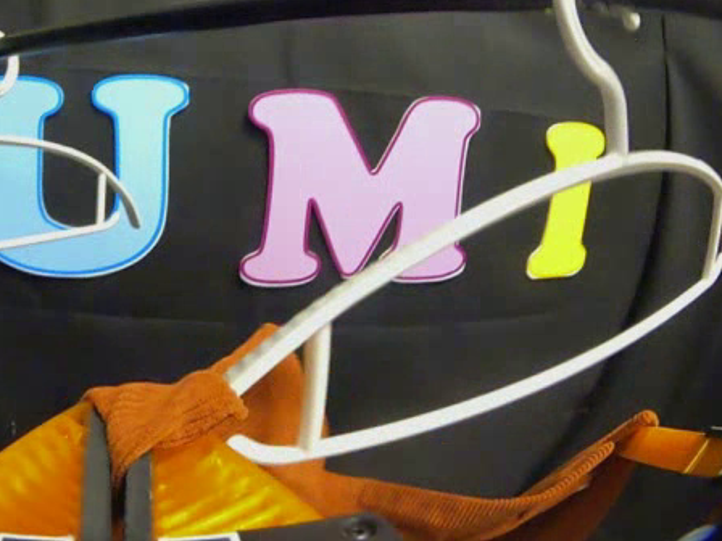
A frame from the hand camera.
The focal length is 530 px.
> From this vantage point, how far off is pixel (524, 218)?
32.8 inches
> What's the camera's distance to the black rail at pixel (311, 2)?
8.1 inches
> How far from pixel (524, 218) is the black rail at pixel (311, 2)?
27.3 inches
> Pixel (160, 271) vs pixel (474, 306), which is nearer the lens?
Pixel (160, 271)
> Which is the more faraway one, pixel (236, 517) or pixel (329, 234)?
Pixel (329, 234)
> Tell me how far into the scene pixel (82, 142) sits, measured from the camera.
21.9 inches
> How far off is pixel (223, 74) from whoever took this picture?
23.8 inches
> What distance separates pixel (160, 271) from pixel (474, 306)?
19.6 inches
